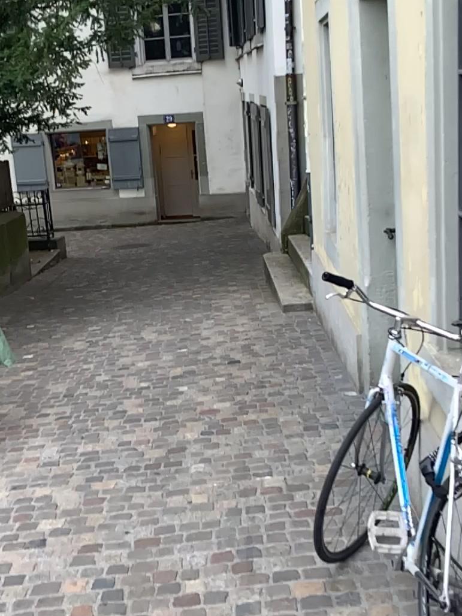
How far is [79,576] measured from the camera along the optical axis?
344 centimetres

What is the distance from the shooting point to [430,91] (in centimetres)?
316

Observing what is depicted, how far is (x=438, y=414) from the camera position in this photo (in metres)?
3.34

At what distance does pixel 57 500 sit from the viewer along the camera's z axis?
14.0 feet

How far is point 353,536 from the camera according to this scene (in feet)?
11.5

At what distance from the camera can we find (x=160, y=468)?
4522 mm

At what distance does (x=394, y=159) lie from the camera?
3703 millimetres

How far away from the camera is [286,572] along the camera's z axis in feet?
10.8

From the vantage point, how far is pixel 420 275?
3388mm
